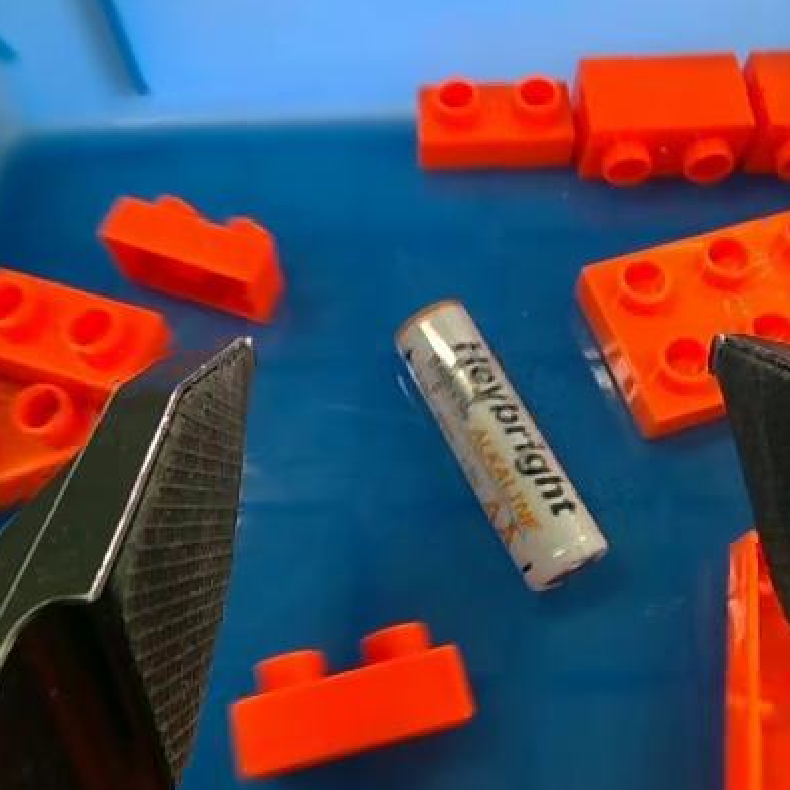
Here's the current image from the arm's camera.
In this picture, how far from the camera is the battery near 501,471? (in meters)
Approximately 0.129 m.
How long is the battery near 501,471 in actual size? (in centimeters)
It measures roughly 5.0 cm.
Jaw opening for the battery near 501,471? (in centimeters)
About 1.4 cm across.
